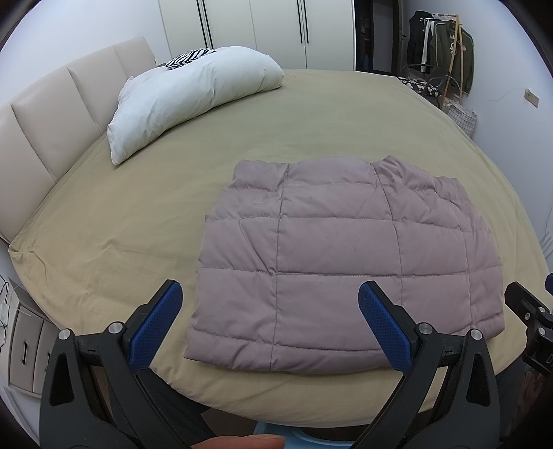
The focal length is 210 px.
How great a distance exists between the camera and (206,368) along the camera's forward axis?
0.18m

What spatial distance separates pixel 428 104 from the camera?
1.599 ft

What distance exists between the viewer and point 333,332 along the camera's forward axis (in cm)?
15.8

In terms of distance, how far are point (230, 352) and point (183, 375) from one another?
0.08 metres

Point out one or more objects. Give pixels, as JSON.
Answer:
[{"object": "olive bed sheet", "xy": [121, 225]}]

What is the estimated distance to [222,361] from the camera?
165 mm

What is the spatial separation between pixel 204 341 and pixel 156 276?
0.448ft

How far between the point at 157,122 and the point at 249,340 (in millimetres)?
560

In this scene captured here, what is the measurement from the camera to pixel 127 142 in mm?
436

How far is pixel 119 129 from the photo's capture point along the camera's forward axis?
401 mm

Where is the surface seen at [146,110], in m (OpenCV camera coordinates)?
(-0.325, -0.294, 0.425)

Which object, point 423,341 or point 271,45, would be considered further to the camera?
point 271,45

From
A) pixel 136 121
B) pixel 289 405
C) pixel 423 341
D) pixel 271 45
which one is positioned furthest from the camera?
pixel 271 45

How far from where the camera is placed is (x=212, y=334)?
0.18m

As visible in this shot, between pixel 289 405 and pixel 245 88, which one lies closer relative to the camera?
pixel 289 405

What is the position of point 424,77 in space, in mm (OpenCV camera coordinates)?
(1590, -1512, 1369)

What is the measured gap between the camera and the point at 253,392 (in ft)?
0.53

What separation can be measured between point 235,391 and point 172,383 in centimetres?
8.0
